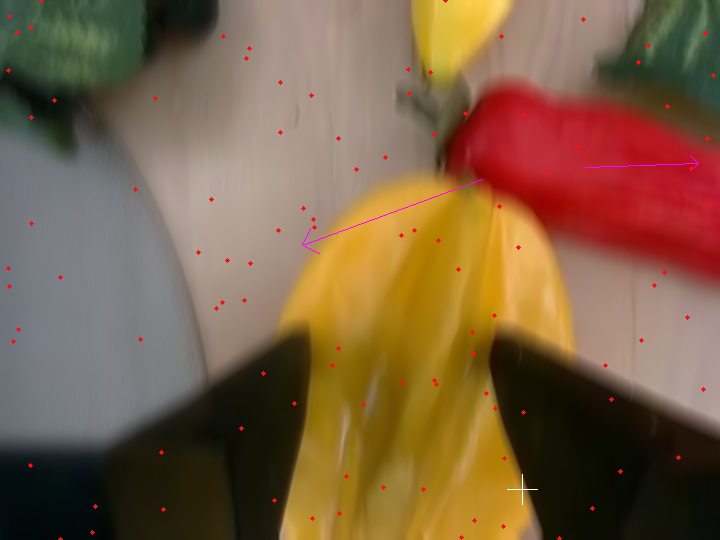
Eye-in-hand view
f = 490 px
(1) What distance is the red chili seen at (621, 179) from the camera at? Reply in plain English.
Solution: From the viewpoint of this photo, the red chili seen at (621, 179) is 12.6 cm away.
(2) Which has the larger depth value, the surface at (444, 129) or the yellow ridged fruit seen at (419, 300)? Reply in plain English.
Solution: Comparing the yellow ridged fruit seen at (419, 300) and the surface at (444, 129), the more distant object is the surface at (444, 129).
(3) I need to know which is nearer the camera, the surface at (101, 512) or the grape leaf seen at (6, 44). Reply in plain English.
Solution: Depth-wise, of the surface at (101, 512) and the grape leaf seen at (6, 44), the nearer is the surface at (101, 512).
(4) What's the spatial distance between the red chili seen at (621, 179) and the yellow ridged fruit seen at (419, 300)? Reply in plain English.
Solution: The red chili seen at (621, 179) and the yellow ridged fruit seen at (419, 300) are 6.5 cm apart.
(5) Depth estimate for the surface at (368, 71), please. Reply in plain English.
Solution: From the viewpoint of this photo, the surface at (368, 71) is 16.5 cm away.
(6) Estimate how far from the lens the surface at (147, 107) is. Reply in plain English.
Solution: In camera coordinates, the surface at (147, 107) has a depth of 16.6 cm.
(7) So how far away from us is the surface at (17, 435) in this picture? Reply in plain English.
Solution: Measured from the camera, the surface at (17, 435) is 16.4 cm away.
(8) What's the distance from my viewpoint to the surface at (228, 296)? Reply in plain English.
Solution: The depth at the surface at (228, 296) is 16.5 cm.
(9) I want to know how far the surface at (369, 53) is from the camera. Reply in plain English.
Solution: Measured from the camera, the surface at (369, 53) is 16.5 cm away.
